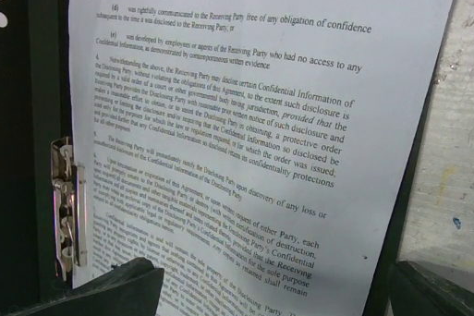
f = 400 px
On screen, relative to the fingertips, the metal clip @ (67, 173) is higher.
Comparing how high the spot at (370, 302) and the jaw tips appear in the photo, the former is lower.
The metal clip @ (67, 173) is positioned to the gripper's left.
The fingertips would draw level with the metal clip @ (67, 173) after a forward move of 104 millimeters.
